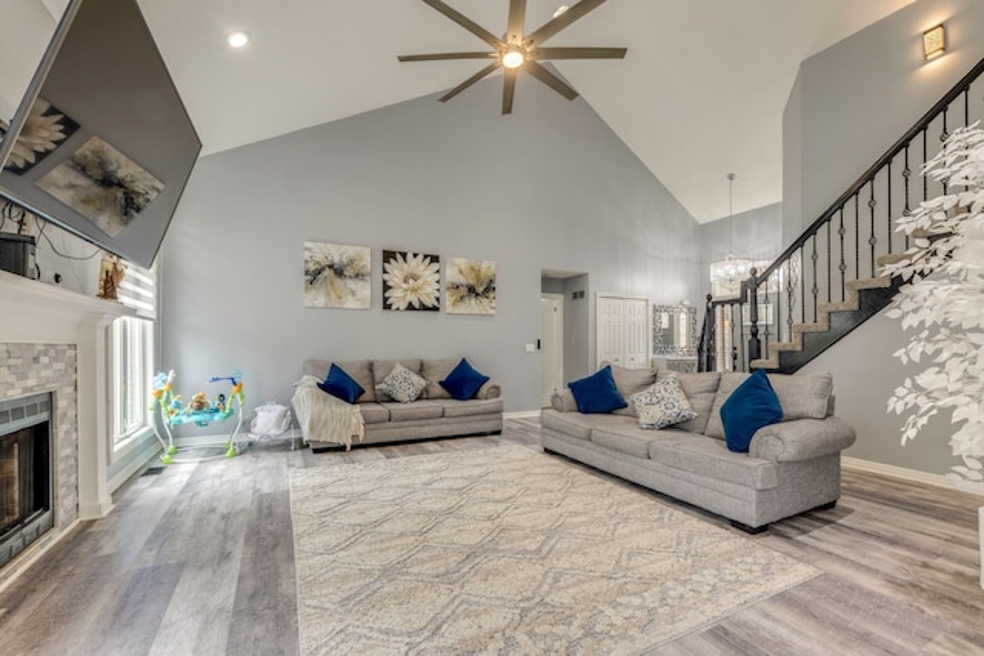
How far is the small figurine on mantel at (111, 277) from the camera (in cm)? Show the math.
Edges: (114, 255), (107, 299)
True size ≈ 30.7 cm
Size in the image = √((114 - 107)² + (299 - 255)²) = 45 px
Focal length ≈ 460 px
Depth = focal length · true size / size in the image = 460 · 30.7 / 45 = 313.8 cm
